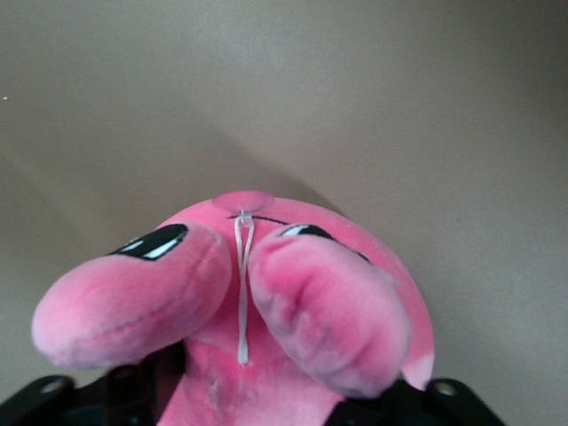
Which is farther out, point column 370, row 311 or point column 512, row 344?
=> point column 512, row 344
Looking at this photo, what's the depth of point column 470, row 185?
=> 23.9 centimeters
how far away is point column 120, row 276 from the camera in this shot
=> 11.0 centimeters
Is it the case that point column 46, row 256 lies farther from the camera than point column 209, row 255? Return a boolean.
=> true
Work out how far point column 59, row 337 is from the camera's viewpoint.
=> 9.7 centimeters
